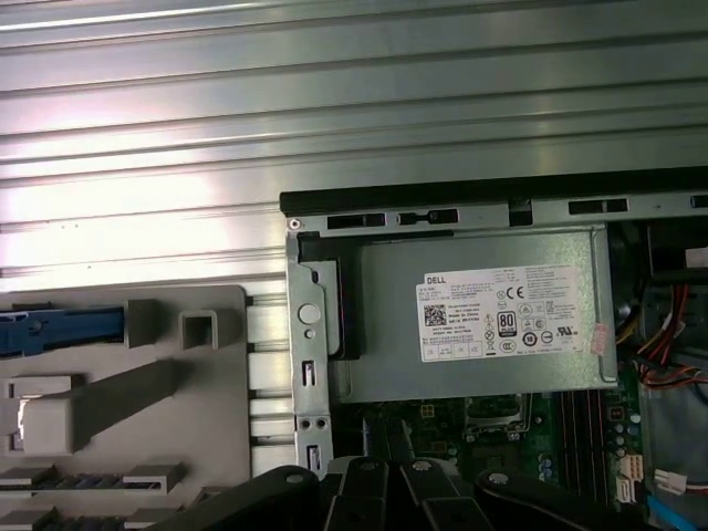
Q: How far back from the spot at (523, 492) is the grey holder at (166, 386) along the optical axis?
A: Something like 260 millimetres.
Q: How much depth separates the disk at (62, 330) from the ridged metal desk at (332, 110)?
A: Just about 107 millimetres.
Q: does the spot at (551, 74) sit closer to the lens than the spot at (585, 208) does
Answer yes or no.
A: No.
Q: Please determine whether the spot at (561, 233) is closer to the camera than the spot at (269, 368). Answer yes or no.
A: Yes.
